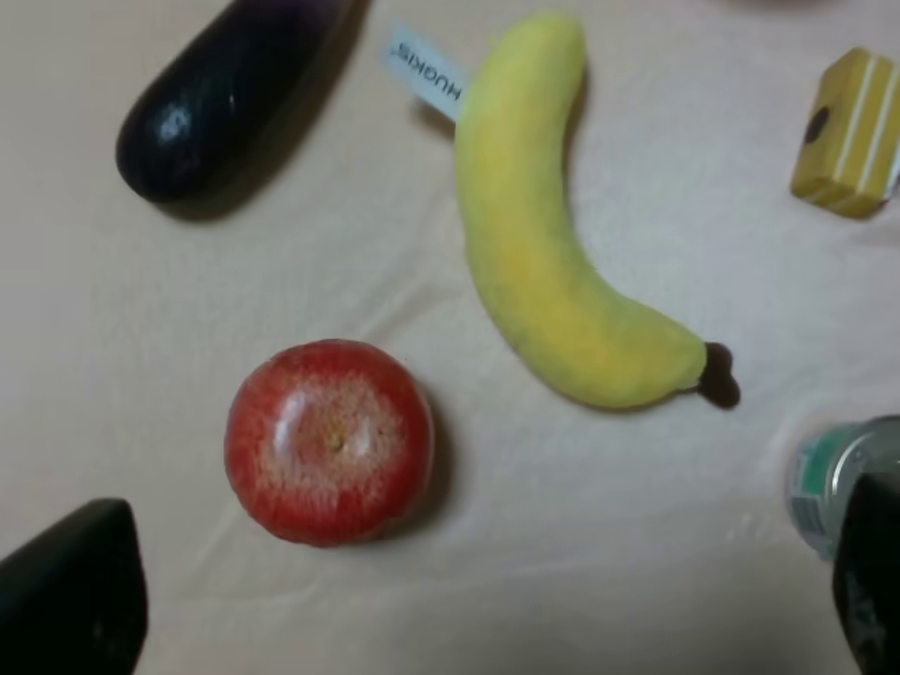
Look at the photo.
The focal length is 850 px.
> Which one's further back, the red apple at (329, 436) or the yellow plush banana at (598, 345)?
The yellow plush banana
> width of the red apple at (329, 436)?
Approximately 70mm
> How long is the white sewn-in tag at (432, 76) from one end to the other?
Approximately 36mm
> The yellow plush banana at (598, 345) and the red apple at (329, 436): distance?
Approximately 109mm
